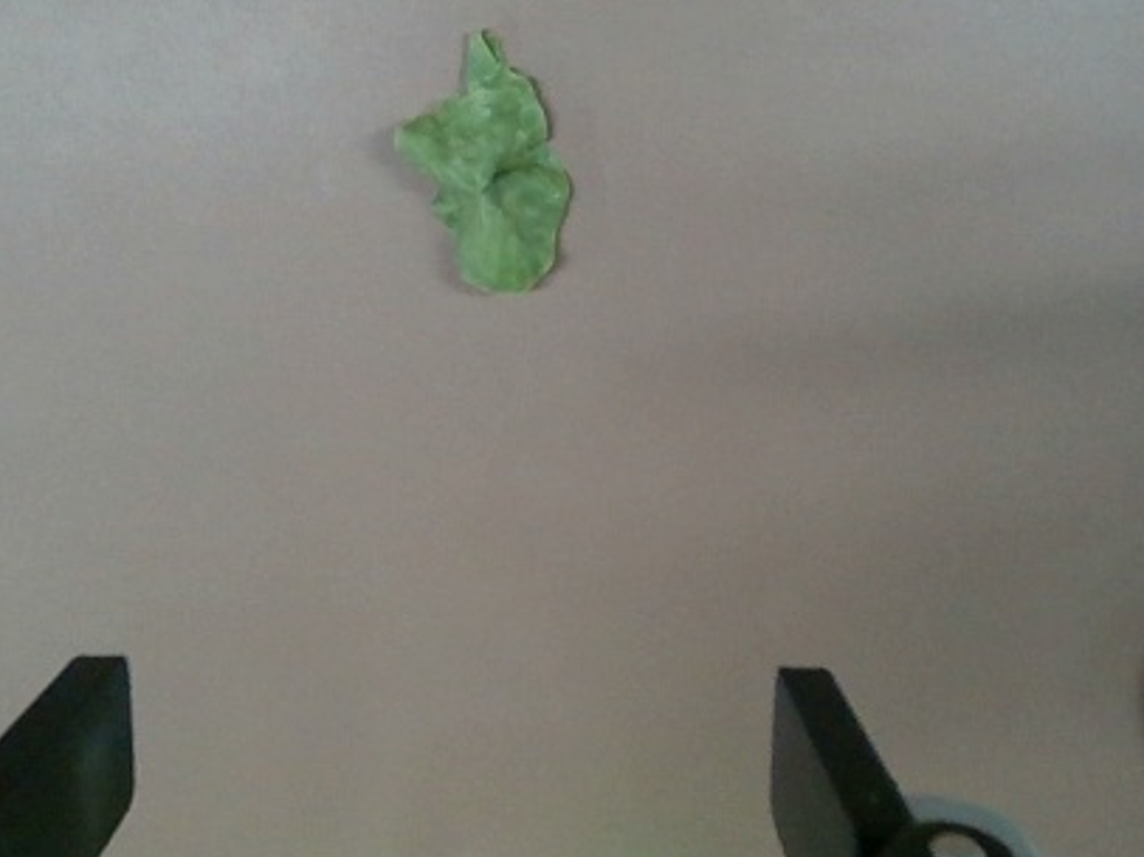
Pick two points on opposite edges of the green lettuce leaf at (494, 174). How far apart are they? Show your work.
Actual span ≈ 11.1 cm
Opposite edges: (454, 96), (545, 274)
Span in pixels = √((545 − 454)² + (274 − 96)²) = 200 px
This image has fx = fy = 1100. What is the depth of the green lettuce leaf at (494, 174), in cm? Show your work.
Depth = focal length × actual span / span in pixels = 1100 × 11.1 / 200 = 61.0 cm
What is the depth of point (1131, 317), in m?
0.63
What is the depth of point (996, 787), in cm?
68.6
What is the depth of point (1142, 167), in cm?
61.2
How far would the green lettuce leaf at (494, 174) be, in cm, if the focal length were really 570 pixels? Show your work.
Depth = focal length × actual span / span in pixels = 570 × 11.1 / 200 = 31.6 cm
